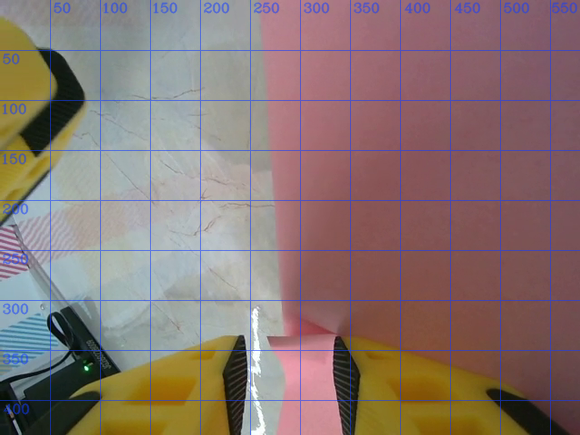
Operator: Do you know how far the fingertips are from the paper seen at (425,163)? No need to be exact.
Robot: 59 mm
